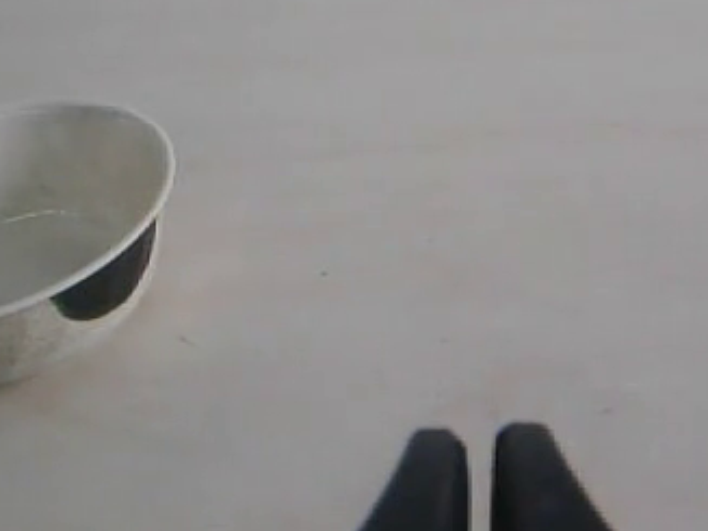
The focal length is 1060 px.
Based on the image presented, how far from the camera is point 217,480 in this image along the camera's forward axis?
34.3 centimetres

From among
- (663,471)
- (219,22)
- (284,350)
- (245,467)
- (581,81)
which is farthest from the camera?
(219,22)

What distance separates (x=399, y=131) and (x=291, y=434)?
180mm

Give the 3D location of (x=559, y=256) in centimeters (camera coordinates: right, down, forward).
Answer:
(7.8, -0.3, 40.0)

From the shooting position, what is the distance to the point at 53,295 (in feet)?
1.117

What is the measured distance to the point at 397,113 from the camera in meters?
0.496

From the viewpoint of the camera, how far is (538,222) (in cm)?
41.8

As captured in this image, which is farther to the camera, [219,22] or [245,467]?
[219,22]

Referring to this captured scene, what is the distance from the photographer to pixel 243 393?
0.370 m

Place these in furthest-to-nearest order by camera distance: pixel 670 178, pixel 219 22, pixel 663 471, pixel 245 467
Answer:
pixel 219 22 > pixel 670 178 > pixel 245 467 > pixel 663 471

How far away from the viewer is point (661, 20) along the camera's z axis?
20.93 inches

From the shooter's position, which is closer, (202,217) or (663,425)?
(663,425)

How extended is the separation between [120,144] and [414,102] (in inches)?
5.86

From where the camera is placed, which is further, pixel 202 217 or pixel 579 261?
pixel 202 217

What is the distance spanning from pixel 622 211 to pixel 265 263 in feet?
0.468

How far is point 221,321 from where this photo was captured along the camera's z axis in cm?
39.9

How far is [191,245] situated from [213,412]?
0.094 metres

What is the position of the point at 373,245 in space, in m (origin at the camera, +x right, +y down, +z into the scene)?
(0.008, -0.008, 0.422)

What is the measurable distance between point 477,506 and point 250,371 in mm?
283

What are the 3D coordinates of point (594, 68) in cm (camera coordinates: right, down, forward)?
(11.6, -9.5, 50.4)

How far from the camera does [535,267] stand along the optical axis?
0.398 metres

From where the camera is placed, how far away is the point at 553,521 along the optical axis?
0.303 feet

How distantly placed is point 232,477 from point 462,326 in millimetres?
95
